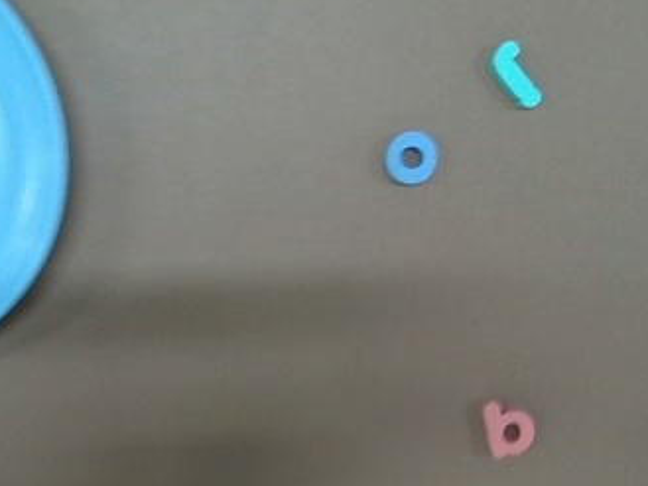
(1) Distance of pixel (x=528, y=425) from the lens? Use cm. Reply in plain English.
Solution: Pixel (x=528, y=425) has a depth from the camera of 41.0cm.
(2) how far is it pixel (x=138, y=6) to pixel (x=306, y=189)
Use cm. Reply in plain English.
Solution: Taking depth into account, pixel (x=138, y=6) and pixel (x=306, y=189) are 11.4cm apart.
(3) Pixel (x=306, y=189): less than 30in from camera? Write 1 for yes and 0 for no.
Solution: 1
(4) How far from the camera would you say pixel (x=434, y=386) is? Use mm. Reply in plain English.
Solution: From where the picture was taken, pixel (x=434, y=386) is about 401mm away.
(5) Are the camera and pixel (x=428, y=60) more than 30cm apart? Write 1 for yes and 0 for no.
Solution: 1
